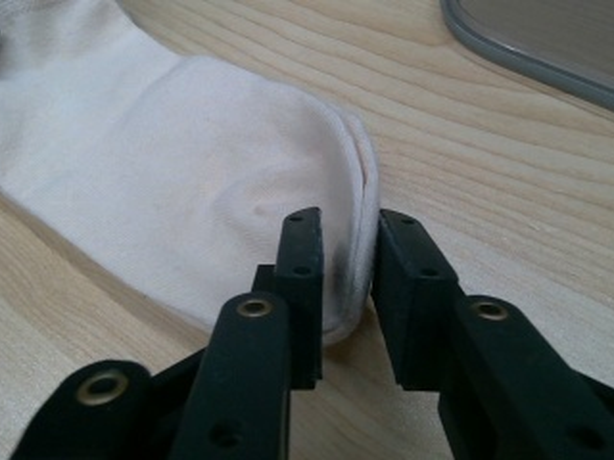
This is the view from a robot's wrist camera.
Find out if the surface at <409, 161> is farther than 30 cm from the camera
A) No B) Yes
A
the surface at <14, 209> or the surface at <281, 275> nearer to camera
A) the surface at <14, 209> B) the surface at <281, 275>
B
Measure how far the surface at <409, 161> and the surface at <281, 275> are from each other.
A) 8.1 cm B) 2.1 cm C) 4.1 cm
A
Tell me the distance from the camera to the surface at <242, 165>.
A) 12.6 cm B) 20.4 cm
A
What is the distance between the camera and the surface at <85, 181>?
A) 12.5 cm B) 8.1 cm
A
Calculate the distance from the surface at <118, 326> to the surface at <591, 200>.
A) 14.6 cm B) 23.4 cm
A
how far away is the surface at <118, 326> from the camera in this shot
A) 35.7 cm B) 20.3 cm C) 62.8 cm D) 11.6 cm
D
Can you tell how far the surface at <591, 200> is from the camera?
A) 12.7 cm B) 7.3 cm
A
